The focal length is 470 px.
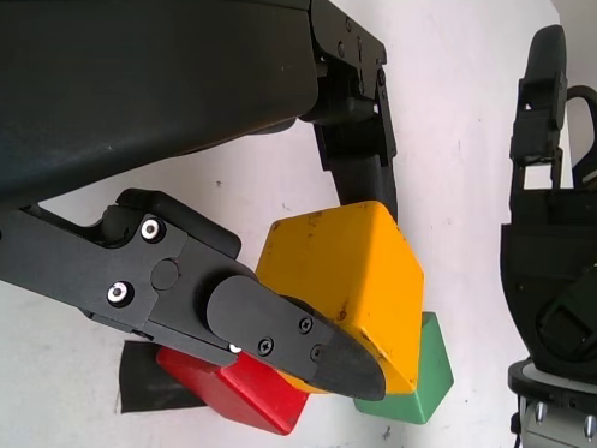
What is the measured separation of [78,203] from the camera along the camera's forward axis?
18.6 cm

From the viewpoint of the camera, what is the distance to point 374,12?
35.8 centimetres

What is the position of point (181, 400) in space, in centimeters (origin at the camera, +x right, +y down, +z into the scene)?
(-5.3, 8.0, 21.4)

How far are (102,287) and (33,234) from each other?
1.4 cm

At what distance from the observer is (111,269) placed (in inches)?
3.01

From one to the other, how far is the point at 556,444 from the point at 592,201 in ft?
0.45

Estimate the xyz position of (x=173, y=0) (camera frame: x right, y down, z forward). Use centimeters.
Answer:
(-1.6, -2.9, 5.9)

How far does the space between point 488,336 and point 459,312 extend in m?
0.06

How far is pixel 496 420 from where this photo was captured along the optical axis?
0.44 metres

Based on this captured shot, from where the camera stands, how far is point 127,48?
0.06 m

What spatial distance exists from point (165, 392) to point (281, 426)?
5.6cm

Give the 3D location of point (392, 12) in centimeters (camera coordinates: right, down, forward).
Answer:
(7.5, -17.0, 37.7)

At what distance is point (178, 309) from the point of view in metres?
0.09

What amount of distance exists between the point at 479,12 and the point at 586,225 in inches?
13.26

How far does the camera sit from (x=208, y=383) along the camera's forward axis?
19.0 centimetres

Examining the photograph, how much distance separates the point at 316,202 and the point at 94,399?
164mm

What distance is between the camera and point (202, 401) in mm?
221

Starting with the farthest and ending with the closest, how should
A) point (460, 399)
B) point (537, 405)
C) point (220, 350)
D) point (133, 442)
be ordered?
point (460, 399) → point (537, 405) → point (133, 442) → point (220, 350)

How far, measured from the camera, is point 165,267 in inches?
3.24

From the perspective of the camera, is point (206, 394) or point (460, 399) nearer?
point (206, 394)

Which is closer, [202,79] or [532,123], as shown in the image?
[202,79]

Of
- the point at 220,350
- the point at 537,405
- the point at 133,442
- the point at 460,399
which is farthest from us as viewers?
the point at 460,399

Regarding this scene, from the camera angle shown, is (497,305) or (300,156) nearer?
(300,156)
